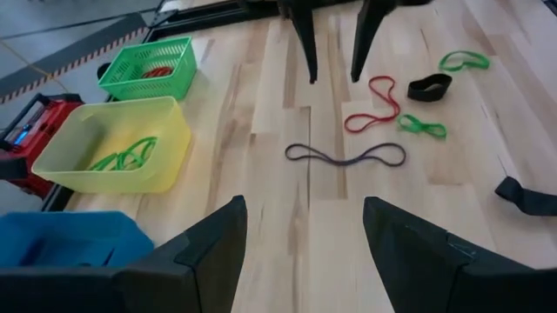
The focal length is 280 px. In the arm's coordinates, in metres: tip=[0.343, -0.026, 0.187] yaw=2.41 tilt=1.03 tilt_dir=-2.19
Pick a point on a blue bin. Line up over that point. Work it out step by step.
Blue bin: at (57, 238)
Going straight down, the gripper lands at: (335, 308)
Offset right in the image ≈ -0.351 m
Offset up in the image ≈ 0.095 m
Image right, in the arm's axes = (cos(yaw), sin(yaw)) = (cos(2.41), sin(2.41)) = (-0.744, 0.668)
Image up, in the arm's axes = (-sin(yaw), cos(yaw)) = (-0.668, -0.744)
Move = offset right * image right + offset up * image up = -0.351 * (-0.744, 0.668) + 0.095 * (-0.668, -0.744) = (0.198, -0.305) m
New position = tip + move = (0.343, -0.026) + (0.198, -0.305) = (0.541, -0.331) m
Distance to move = sqrt(0.198^2 + (-0.305)^2) = 0.364 m
Already lined up (within 0.02 m)? 0.364 >= 0.02, so no
